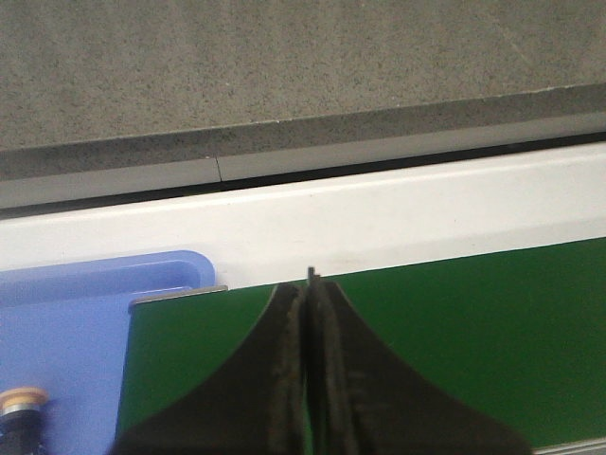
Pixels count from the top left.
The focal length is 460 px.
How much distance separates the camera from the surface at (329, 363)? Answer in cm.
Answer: About 8.2 cm
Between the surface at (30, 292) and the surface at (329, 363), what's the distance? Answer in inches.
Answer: About 17.7 in
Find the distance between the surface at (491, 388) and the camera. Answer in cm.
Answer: About 31.2 cm
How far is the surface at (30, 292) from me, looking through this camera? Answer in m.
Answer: About 0.443 m
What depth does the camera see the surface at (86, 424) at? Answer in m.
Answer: About 0.375 m
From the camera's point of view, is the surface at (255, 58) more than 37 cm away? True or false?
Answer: True
